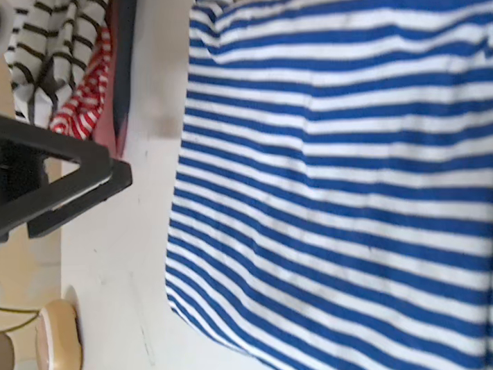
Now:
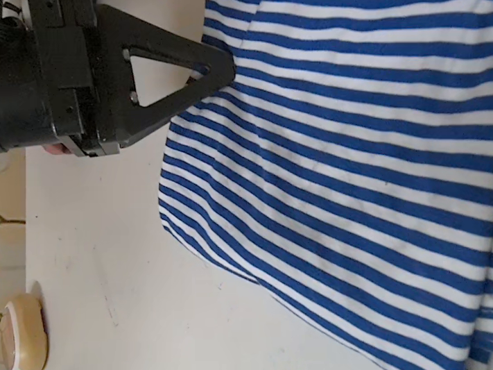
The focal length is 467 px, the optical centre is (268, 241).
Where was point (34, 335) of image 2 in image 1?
[68, 345]
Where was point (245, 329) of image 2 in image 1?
out of view
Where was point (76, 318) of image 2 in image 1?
[111, 340]
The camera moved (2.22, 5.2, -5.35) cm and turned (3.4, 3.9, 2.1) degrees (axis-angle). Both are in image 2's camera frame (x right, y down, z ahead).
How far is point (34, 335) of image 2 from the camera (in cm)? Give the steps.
Same point in image 1: (68, 345)
Lens distortion: small, but non-square pixels can throw off triangulation
Estimated depth ≈ 61.8 cm
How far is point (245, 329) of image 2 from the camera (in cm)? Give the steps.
Same point in image 1: out of view, so can't triangulate
Estimated depth ≈ 27.7 cm
